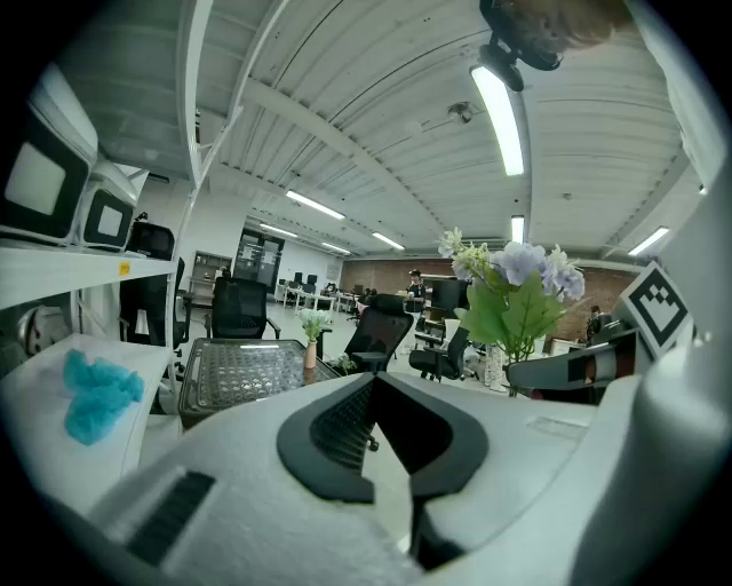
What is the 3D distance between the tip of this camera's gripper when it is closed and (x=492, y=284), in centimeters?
18.8

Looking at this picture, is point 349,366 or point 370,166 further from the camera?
point 370,166

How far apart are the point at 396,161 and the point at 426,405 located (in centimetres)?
255.2

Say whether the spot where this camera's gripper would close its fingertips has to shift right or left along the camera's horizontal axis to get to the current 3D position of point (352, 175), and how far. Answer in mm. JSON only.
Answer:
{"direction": "left", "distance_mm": 269}

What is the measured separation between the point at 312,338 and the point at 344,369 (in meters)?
0.49

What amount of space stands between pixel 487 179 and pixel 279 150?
2.86 meters

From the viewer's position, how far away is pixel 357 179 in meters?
2.40

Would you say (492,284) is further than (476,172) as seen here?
No

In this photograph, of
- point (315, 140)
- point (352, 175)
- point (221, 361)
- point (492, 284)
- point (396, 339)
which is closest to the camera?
point (492, 284)

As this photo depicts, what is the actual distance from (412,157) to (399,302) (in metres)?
1.83

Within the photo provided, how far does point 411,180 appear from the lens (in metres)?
2.23

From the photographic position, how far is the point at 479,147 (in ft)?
4.34

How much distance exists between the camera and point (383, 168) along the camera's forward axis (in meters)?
2.06

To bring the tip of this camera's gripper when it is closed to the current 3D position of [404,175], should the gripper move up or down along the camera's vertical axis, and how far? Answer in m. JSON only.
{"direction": "up", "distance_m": 1.703}

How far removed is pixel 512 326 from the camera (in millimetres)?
165

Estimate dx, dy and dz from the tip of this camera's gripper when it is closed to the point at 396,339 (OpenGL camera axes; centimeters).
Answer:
(17.0, -26.8, -103.6)

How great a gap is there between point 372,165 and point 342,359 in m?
2.30

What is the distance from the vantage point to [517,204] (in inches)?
77.82

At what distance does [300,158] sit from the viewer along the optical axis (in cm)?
204.4

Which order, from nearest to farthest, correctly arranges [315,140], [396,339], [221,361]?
[221,361], [396,339], [315,140]

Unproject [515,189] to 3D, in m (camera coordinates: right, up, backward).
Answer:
(1.944, 1.379, -1.713)

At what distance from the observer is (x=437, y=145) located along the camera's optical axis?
150.1cm

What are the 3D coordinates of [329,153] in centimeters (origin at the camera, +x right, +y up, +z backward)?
(-53.5, 184.3, -191.9)

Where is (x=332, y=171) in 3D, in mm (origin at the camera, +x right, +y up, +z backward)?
(-575, 1840, -2288)

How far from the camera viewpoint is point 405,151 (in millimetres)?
1704

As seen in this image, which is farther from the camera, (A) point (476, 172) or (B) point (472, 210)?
(B) point (472, 210)

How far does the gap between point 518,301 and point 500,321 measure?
35 mm
